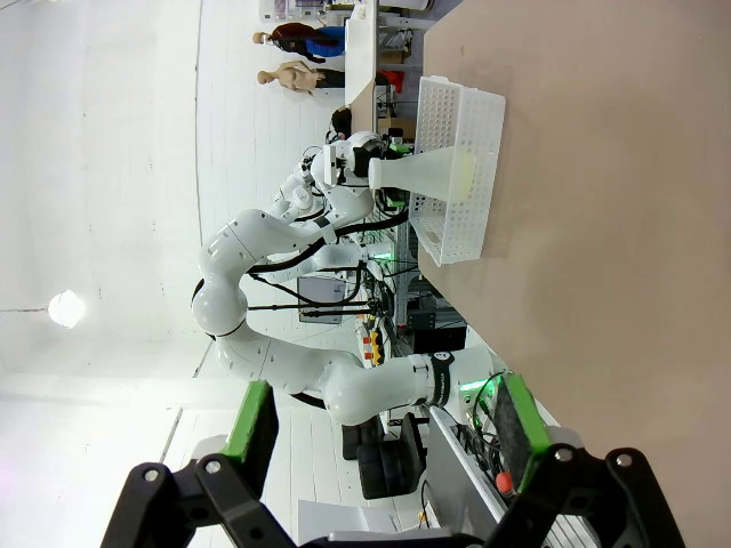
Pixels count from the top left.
Taking depth into account, what's the distance between point column 67, row 82 and point column 230, row 123? 2.09 m.
i need the depth for point column 511, row 264 0.57 m.
I want to know how far point column 67, row 82 is from the camera. 3.42 m.
Point column 364, row 491 closer than 1.2 m to the lens? (yes/no) No.
In this picture, how far from the camera is point column 214, row 381? 4.15 m.
How far does point column 580, row 98 sit from point column 511, row 264? 0.26 m.
I want to know how far point column 364, row 491 is from point column 162, row 391. 2.53 m.
